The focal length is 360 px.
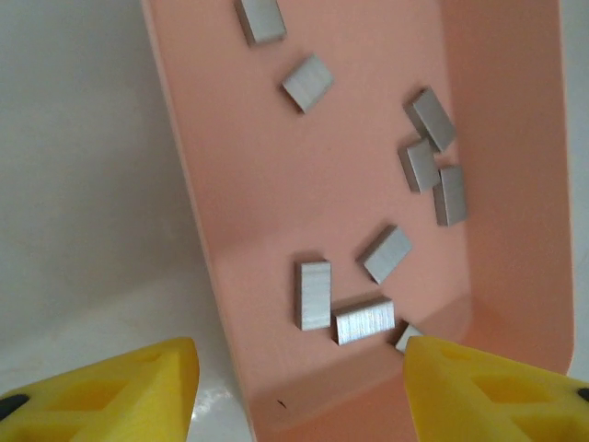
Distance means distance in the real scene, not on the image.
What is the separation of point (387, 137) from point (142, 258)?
0.344 ft

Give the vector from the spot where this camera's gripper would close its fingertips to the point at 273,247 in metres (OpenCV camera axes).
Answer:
(-0.009, -0.025, 0.042)

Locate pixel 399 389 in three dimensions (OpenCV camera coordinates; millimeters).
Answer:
(46, 75, 158)

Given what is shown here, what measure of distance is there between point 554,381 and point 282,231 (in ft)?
0.298

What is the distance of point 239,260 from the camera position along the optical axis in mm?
131

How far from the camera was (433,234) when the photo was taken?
0.540 feet

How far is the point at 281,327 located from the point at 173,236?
0.054 m

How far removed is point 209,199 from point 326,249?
0.049 m

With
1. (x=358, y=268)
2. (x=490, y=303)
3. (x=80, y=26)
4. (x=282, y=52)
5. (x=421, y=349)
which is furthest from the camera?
(x=490, y=303)

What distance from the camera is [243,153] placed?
126 mm

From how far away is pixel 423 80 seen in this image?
155mm

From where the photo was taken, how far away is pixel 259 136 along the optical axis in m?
0.128

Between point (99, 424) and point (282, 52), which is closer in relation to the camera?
point (99, 424)

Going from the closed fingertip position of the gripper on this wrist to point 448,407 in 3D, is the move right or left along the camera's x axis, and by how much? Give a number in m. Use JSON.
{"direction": "right", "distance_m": 0.028}

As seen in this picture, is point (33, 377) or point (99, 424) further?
point (33, 377)

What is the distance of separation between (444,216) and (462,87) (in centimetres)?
5.8

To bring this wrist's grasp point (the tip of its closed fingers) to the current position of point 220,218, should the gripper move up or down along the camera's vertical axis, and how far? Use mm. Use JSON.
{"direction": "up", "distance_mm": 35}

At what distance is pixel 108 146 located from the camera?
0.358ft

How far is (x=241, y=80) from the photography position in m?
0.123

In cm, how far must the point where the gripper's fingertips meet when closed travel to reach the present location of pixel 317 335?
5.5

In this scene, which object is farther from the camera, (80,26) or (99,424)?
(80,26)

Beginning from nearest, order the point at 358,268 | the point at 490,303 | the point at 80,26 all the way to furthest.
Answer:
the point at 80,26 < the point at 358,268 < the point at 490,303

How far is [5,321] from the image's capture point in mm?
103

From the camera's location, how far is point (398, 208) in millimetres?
155

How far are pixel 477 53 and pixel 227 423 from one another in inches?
7.02

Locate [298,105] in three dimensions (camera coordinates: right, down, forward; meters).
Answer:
(0.001, -0.041, 0.129)

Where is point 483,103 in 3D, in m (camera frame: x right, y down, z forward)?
(0.081, -0.050, 0.155)
